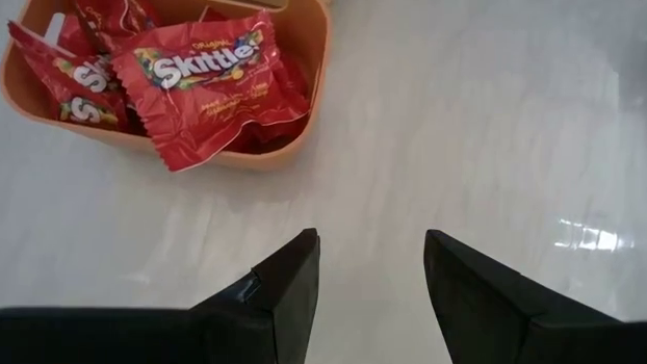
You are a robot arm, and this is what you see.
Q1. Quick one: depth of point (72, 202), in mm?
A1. 212 mm

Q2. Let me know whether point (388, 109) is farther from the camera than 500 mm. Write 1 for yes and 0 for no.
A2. 0

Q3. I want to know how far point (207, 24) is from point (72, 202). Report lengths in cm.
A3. 14.1 cm

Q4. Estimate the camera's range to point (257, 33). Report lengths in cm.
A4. 17.9 cm

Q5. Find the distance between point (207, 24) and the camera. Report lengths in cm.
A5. 17.5 cm

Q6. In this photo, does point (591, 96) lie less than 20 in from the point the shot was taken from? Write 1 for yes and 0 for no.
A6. 1

